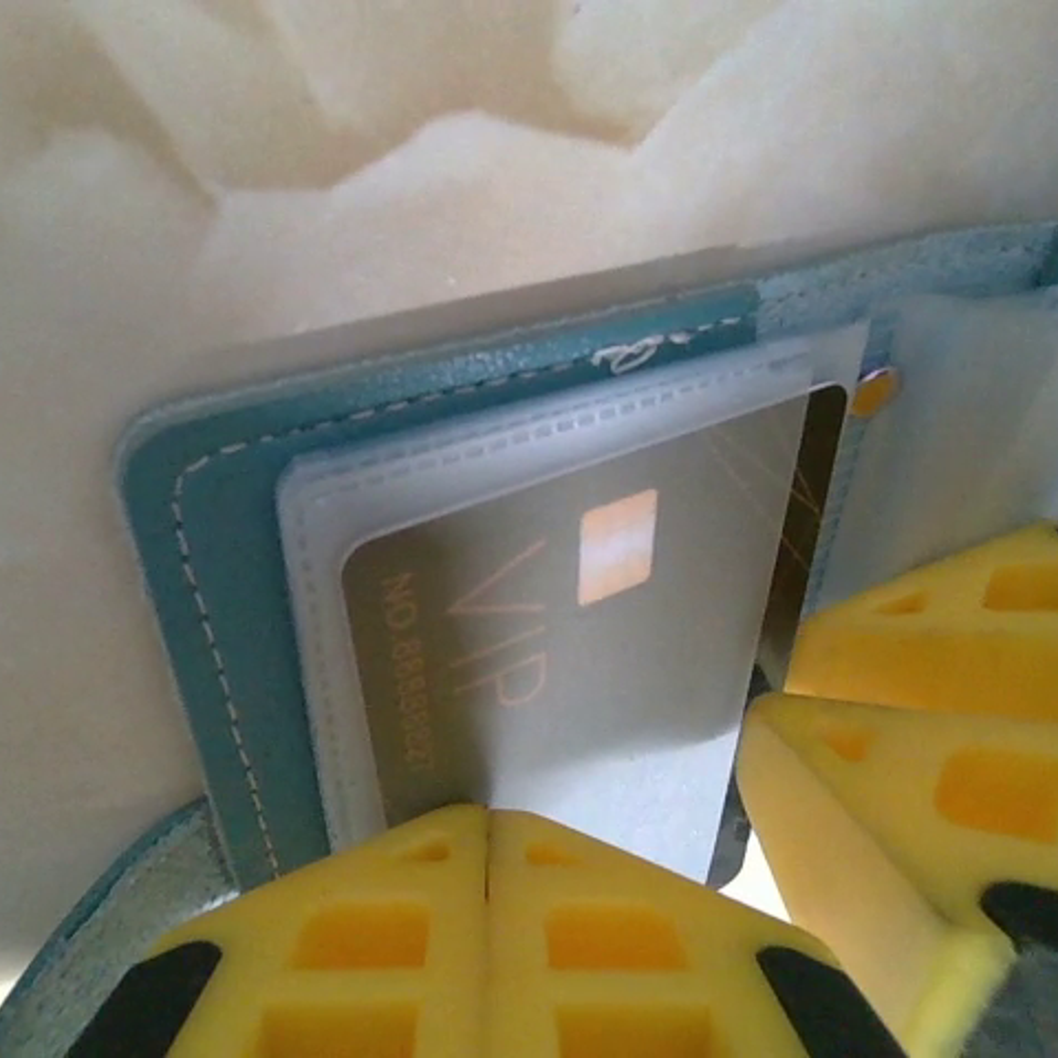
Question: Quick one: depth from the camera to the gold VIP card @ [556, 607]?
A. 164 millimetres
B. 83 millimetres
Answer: B.

